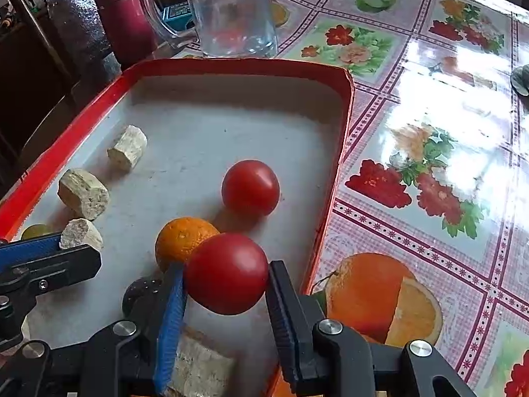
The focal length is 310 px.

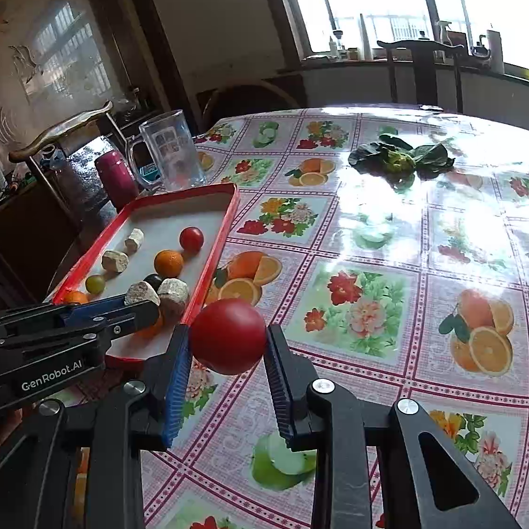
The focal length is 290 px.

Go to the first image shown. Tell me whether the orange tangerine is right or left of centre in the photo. Left
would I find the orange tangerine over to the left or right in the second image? Left
